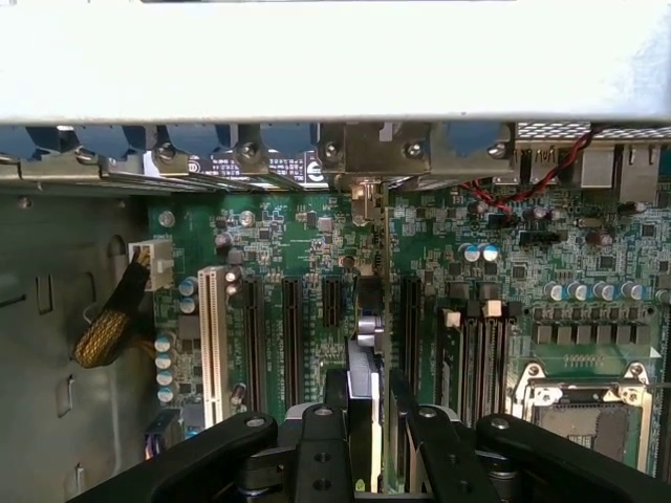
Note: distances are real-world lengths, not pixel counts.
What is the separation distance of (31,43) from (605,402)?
272mm

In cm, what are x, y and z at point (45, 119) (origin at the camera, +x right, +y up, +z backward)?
(-4.3, 2.0, -6.0)

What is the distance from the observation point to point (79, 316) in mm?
170

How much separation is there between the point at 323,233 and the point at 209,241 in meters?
0.060

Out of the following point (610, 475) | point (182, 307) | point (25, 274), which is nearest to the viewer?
point (610, 475)

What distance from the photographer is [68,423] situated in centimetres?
16.2

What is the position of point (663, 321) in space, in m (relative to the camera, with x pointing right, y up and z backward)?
(0.175, -0.035, -0.217)

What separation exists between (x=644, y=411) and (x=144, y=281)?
0.263 metres

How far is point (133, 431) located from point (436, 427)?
0.175m

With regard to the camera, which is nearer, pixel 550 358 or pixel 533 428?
pixel 533 428

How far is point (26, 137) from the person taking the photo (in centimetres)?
8.9

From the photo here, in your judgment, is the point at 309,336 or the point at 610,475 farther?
the point at 309,336

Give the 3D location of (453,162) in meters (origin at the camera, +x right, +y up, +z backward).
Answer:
(0.029, 0.023, -0.101)

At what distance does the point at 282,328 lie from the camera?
0.711ft

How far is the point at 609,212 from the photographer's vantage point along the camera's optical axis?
21.1 centimetres

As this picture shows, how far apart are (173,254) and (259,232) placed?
0.047m

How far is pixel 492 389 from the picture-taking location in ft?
0.721

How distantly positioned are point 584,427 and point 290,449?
197mm

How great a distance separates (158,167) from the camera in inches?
4.06

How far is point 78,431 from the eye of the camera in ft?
0.550

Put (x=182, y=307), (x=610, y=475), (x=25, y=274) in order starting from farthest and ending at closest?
1. (x=182, y=307)
2. (x=25, y=274)
3. (x=610, y=475)

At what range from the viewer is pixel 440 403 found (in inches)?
8.71

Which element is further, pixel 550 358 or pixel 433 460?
pixel 550 358
